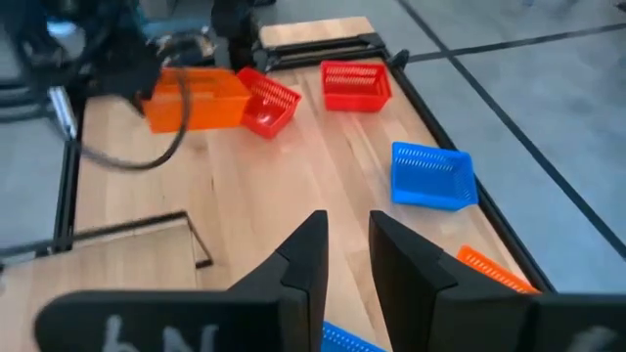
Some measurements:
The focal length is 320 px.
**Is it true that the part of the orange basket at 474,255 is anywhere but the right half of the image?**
no

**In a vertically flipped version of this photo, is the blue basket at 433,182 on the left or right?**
right

